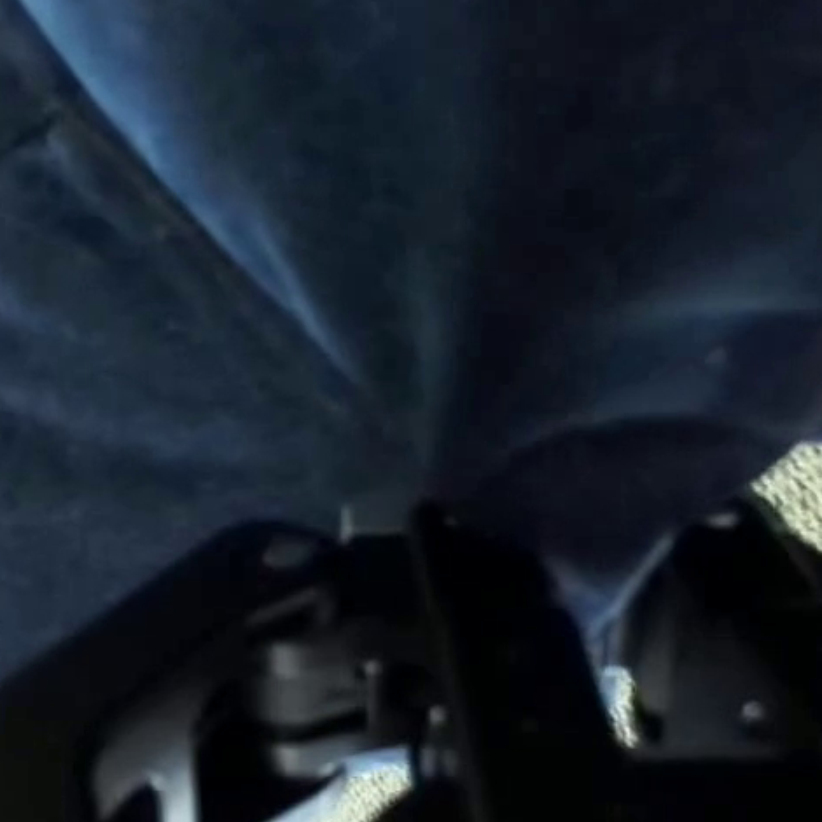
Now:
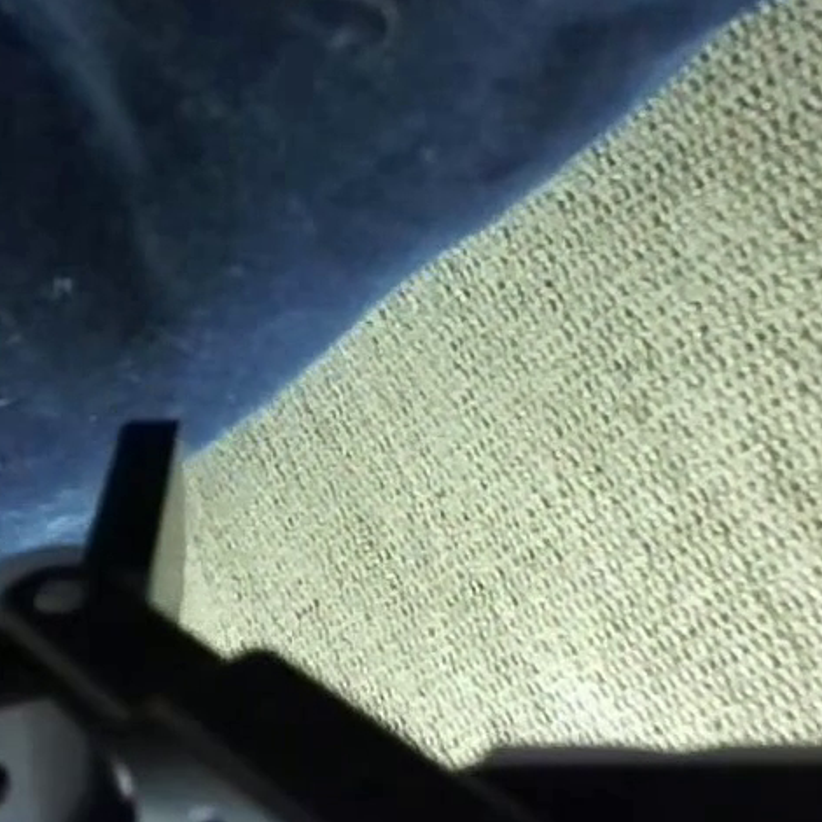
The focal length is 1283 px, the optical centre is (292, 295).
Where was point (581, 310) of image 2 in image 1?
hidden
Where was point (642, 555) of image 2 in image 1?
hidden
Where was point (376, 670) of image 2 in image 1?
hidden
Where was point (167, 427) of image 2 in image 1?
on the gripper
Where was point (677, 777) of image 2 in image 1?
on the gripper
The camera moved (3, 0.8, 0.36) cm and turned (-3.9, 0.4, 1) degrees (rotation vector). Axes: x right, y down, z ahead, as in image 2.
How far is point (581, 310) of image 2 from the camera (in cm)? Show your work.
Same point in image 1: hidden, so can't triangulate
Estimated depth ≈ 26.0 cm
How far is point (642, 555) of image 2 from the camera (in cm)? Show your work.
Same point in image 1: hidden, so can't triangulate
Estimated depth ≈ 26.2 cm
